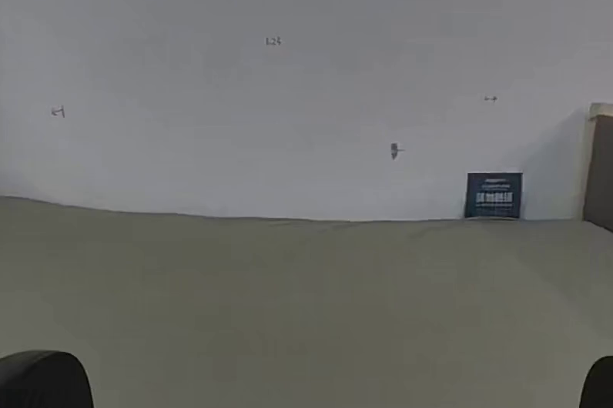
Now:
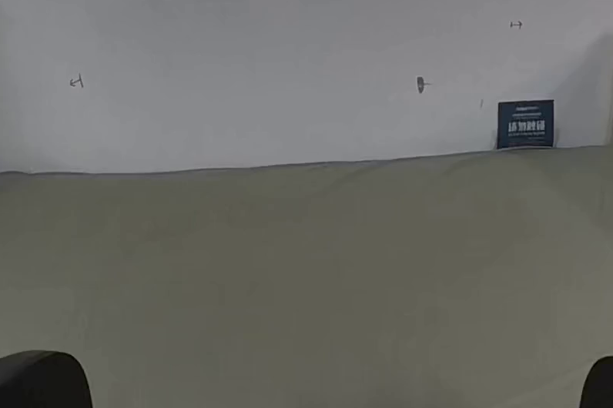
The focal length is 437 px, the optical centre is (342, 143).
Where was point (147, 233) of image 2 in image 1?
[114, 269]
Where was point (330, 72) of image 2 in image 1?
[308, 131]
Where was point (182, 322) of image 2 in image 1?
[144, 357]
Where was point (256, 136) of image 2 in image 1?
[229, 187]
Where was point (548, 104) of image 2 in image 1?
[517, 177]
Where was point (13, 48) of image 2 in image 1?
[0, 67]
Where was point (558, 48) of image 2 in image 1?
[530, 124]
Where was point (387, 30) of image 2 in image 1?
[366, 95]
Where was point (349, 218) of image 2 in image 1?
[316, 273]
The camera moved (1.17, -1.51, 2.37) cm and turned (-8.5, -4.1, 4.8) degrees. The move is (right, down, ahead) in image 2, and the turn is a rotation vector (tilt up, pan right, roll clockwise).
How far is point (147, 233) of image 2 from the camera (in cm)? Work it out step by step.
Same point in image 1: (114, 269)
Lens distortion: too large to triangulate
Depth ≈ 79.1 cm
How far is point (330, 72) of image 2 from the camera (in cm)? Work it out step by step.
Same point in image 1: (308, 131)
Lens distortion: small
Corrected for the turn = (308, 131) rotated by (8.5, 4.1, -4.8) degrees = (335, 67)
Disparity in x = 335 - 330 = 5 px, too small to triangulate
Depth ≈ 112.9 cm
